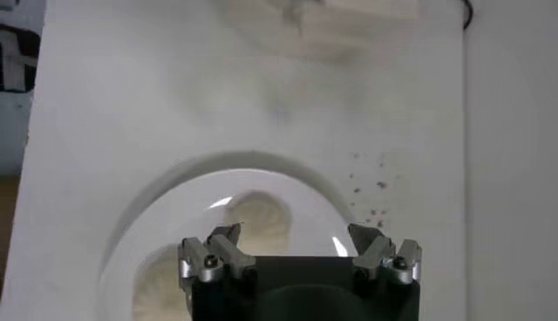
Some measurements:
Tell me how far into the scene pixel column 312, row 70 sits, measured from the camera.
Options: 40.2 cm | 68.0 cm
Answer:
40.2 cm
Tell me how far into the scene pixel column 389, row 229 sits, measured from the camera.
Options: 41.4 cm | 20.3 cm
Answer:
41.4 cm
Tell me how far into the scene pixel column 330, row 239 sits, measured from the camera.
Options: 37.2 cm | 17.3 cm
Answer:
37.2 cm
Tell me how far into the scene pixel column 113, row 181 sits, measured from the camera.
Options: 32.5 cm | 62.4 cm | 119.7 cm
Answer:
32.5 cm
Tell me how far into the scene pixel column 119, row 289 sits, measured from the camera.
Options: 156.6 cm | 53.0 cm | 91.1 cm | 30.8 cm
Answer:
30.8 cm
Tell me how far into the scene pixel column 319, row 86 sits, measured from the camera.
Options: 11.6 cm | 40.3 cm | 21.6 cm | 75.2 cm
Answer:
40.3 cm
